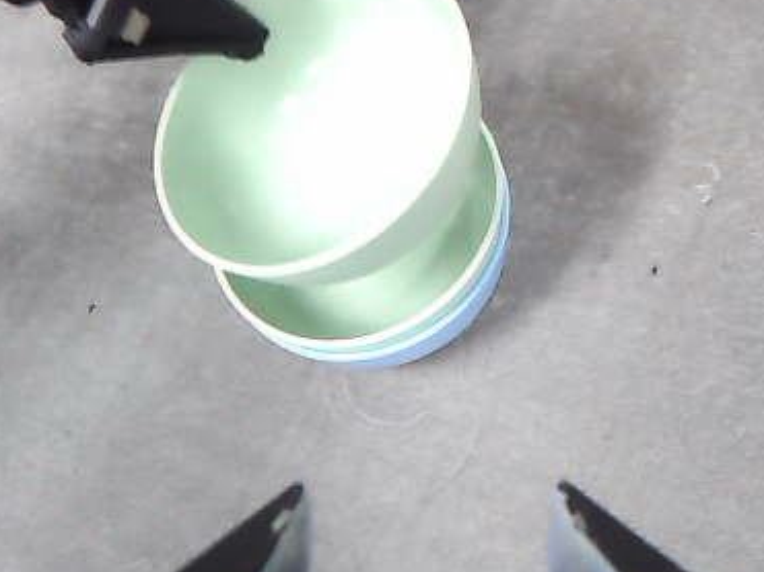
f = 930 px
<question>How much approach distance remains between the fingertips and the held bowl seen at 316,116? In cm, please. Roughly is fine. Answer in a sentence.</question>
<answer>That'd be 29 centimeters.</answer>
<question>Based on this wrist cam shot, is the blue bowl seen at 482,278 left of where the TCP is now?</question>
<answer>no</answer>
<question>Sideways adjustment for the held bowl seen at 316,116? In cm, please. Roughly is fine. Tell me briefly.</question>
<answer>Looks like 5 centimeters to the left.</answer>
<question>Find the depth of the blue bowl seen at 482,278. In cm, please. Roughly is fine. Tell me briefly.</question>
<answer>39 centimeters or so.</answer>
